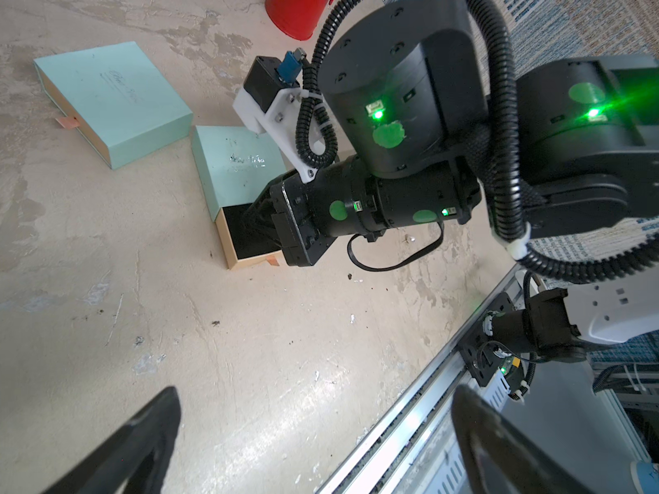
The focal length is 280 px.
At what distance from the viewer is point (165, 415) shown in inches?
3.09

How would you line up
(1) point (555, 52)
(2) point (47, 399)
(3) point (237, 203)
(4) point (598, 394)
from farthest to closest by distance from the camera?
(4) point (598, 394) > (1) point (555, 52) > (3) point (237, 203) > (2) point (47, 399)

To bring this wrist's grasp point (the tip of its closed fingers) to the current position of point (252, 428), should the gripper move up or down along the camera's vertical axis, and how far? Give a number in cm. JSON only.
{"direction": "down", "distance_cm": 10.6}

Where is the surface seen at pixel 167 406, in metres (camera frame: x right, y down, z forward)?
(-0.049, 0.045, 0.082)

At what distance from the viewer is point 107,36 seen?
0.955 feet

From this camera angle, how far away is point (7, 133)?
8.68 inches

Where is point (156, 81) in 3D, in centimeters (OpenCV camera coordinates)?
(-16.7, -15.0, 25.5)

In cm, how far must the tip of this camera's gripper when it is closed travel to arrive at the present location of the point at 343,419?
24.4

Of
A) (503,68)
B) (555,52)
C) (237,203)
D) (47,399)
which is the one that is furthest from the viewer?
(555,52)

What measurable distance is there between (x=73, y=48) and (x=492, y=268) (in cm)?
69.7

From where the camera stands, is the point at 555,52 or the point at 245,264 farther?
the point at 555,52

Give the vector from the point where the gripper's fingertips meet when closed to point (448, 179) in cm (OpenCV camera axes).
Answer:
(6.9, -8.3, 5.8)

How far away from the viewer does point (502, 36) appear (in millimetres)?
114

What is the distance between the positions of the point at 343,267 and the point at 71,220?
27.7cm

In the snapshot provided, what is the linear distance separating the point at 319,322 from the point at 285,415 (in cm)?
9.3

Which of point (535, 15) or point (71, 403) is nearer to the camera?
point (71, 403)

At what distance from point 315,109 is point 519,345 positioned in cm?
45.1

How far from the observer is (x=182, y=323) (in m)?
0.243

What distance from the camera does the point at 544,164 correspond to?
12.9cm

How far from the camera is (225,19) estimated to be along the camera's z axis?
392 millimetres

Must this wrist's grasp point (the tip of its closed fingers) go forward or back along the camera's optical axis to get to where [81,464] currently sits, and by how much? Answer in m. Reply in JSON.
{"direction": "back", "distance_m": 0.039}

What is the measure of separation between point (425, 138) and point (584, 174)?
7.3 centimetres

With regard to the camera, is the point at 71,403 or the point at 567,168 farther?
the point at 71,403

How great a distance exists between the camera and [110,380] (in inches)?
8.15

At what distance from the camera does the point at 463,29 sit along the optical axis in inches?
4.19

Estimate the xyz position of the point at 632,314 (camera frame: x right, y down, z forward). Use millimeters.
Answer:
(331, 69, 320)

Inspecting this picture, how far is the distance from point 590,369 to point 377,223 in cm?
74.4
